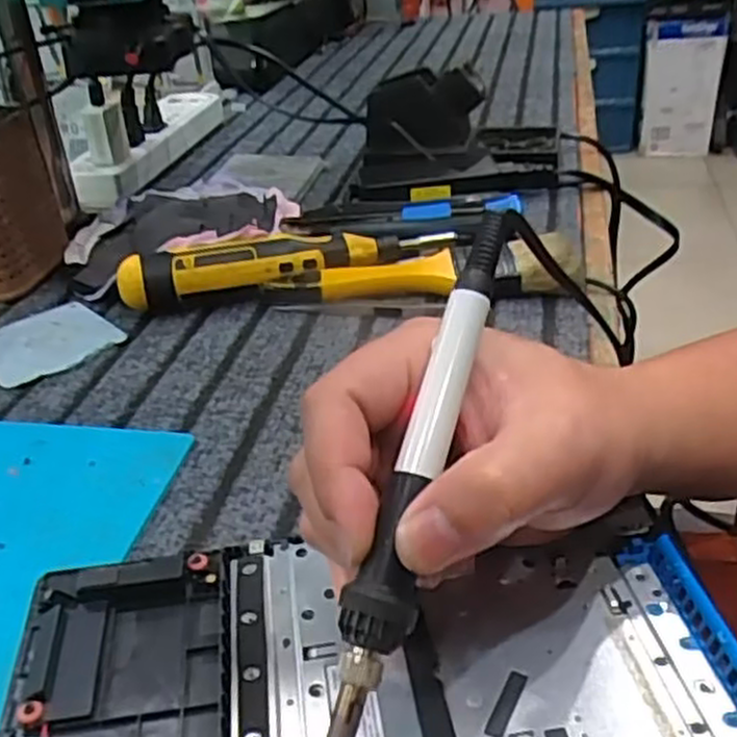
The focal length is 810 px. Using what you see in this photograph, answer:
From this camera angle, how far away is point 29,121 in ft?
1.83

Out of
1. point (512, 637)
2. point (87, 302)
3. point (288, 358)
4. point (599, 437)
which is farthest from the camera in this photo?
point (87, 302)

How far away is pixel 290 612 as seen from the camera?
0.969 feet

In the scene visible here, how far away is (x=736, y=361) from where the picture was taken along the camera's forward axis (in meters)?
0.32

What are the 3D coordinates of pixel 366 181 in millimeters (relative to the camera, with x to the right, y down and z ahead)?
(-1, -142, 617)

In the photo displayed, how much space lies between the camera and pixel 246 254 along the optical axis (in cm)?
50.9

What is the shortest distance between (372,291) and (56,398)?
19.4 centimetres

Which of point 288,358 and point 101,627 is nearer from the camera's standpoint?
point 101,627

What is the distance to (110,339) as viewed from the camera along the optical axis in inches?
19.28

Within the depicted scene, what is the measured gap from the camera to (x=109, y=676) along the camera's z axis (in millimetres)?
277

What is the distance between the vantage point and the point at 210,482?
14.55 inches

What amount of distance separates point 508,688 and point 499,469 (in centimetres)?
8.7

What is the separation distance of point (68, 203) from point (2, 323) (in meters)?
0.16

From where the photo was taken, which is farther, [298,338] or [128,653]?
[298,338]

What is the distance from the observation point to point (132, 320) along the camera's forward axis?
0.51 m

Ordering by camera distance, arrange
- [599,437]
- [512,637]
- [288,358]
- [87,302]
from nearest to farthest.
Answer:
[599,437], [512,637], [288,358], [87,302]

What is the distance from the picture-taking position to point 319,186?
702mm

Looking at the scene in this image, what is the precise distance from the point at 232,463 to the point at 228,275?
163 mm

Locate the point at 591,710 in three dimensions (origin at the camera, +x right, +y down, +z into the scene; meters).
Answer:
(0.070, 0.107, 0.253)

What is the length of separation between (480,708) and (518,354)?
0.375 ft

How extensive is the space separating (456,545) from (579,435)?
2.04 inches

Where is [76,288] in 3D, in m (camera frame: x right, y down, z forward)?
(-0.200, -0.054, 0.551)

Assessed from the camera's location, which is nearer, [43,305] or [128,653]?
[128,653]
